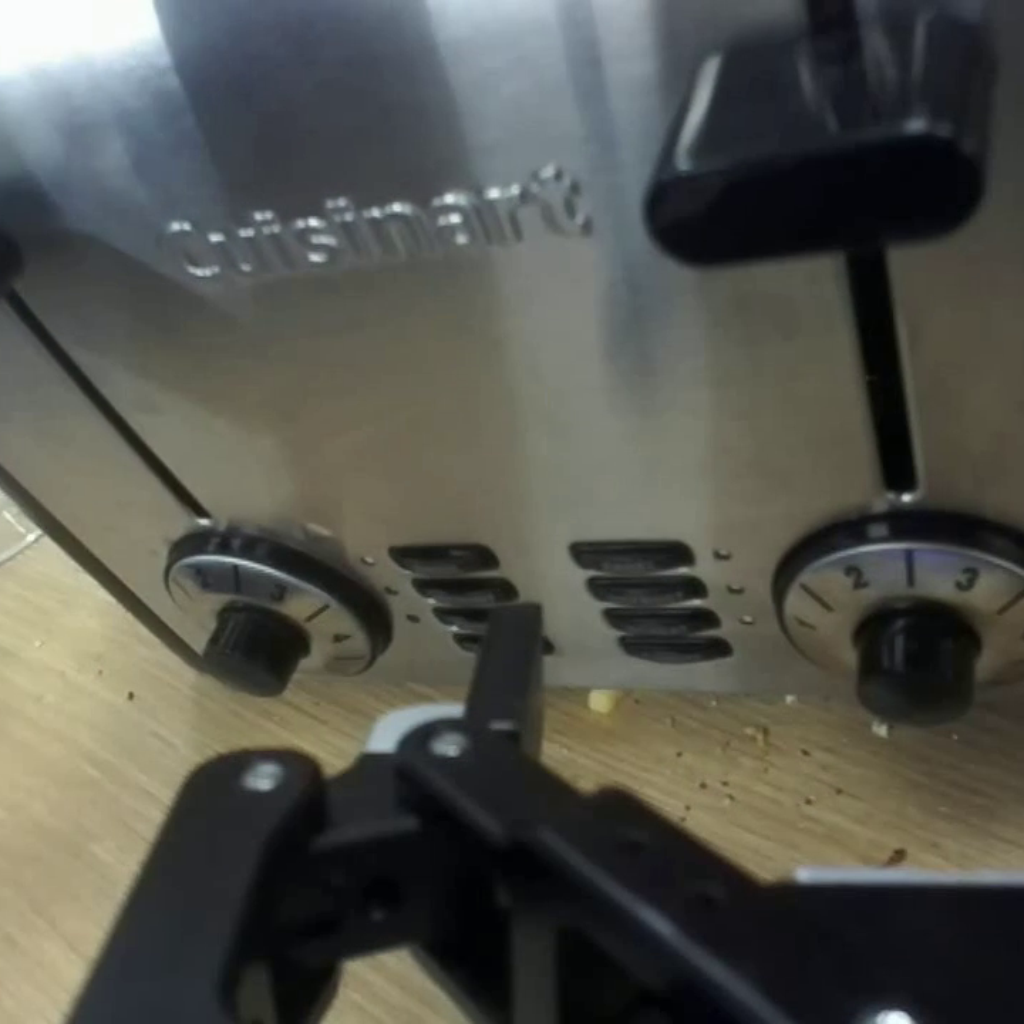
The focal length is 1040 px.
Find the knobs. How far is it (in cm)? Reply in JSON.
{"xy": [918, 660], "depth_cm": 17.1}
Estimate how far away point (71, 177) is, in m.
0.153
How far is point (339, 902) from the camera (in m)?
0.111
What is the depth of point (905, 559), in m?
0.167
